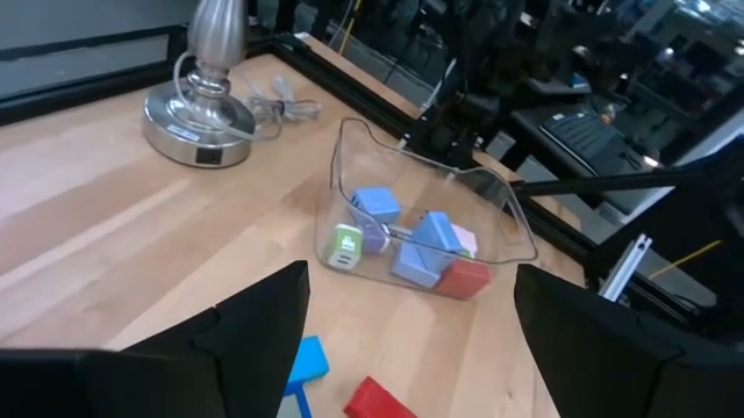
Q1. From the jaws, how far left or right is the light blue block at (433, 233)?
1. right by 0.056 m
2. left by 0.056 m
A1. 1

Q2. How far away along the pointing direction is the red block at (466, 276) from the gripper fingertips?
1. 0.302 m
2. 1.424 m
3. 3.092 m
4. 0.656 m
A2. 1

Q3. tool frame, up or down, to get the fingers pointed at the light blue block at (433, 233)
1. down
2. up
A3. 1

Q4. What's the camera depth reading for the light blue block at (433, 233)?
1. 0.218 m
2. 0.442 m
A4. 2

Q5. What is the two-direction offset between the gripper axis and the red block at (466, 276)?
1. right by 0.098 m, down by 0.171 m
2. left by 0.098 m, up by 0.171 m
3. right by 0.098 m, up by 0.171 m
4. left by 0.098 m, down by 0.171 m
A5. 1

